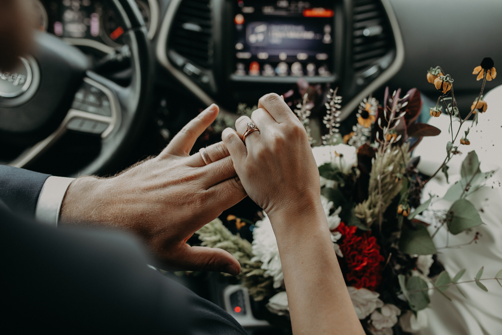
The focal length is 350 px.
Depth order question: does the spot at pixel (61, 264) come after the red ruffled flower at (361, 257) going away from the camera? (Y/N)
N
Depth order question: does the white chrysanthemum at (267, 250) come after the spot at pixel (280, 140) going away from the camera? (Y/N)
Y
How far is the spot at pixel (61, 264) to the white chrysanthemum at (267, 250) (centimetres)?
22.9
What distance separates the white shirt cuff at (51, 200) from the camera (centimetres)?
38.3
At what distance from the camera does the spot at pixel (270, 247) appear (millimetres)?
391
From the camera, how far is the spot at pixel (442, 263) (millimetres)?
435
